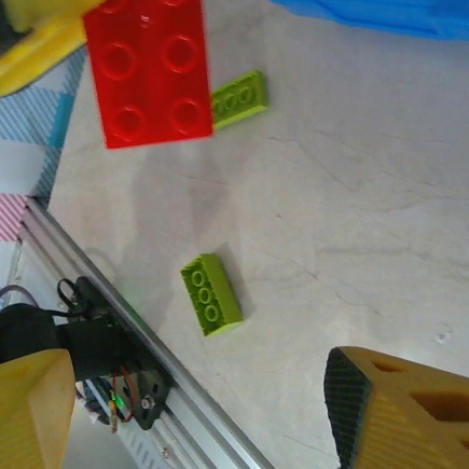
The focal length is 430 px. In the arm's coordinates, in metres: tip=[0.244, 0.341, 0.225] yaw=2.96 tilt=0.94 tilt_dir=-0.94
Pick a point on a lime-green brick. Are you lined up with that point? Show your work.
Lime-green brick: at (239, 99)
Spot straight below the gripper: (461, 303)
Gap right in the image ≈ -0.146 m
Gap up in the image ≈ 0.161 m
Image right, in the arm's axes = (cos(yaw), sin(yaw)) = (cos(2.96), sin(2.96)) = (-0.984, 0.181)
Image up, in the arm's axes = (-sin(yaw), cos(yaw)) = (-0.181, -0.984)
Move = gap right · image right + gap up · image up = -0.146 · (-0.984, 0.181) + 0.161 · (-0.181, -0.984) = (0.115, -0.185) m
New position = tip + move = (0.244, 0.341) + (0.115, -0.185) = (0.359, 0.156) m
Distance to move = √(0.115² + (-0.185)²) = 0.218 m
Lined up (within 0.02 m)? 0.218 ≥ 0.02, so no
